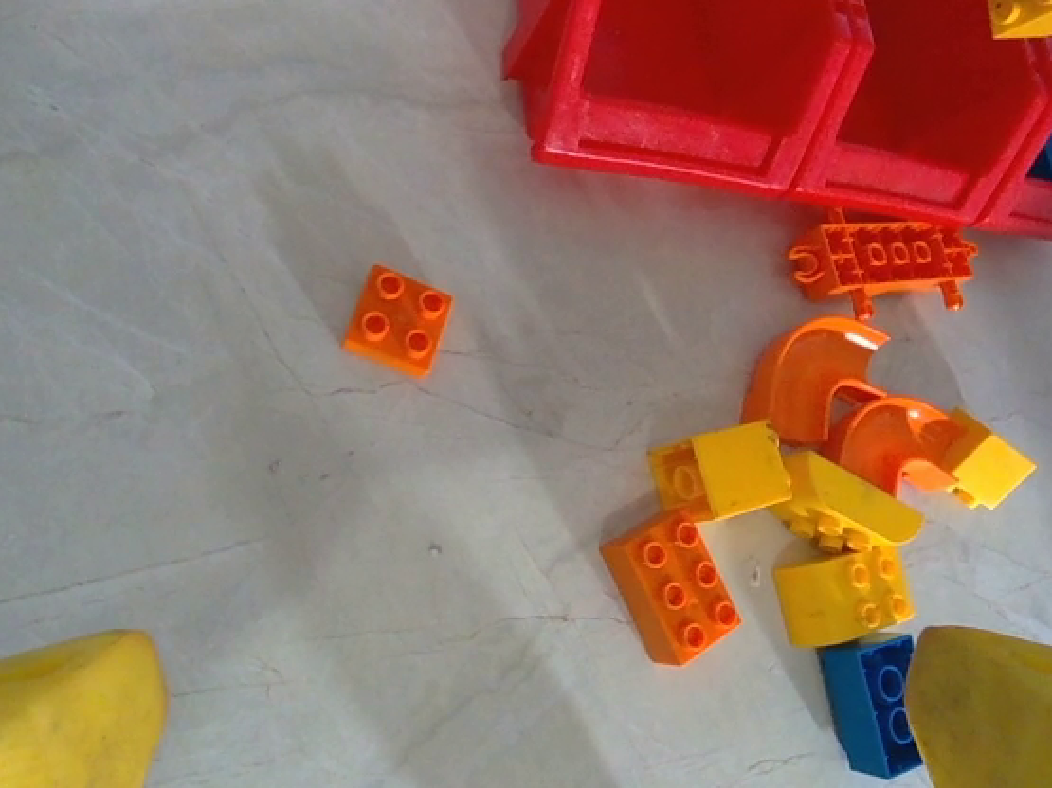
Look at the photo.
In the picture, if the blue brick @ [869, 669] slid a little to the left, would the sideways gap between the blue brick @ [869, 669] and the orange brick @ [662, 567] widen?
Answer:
no
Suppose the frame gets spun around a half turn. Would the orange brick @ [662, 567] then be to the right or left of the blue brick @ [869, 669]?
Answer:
right
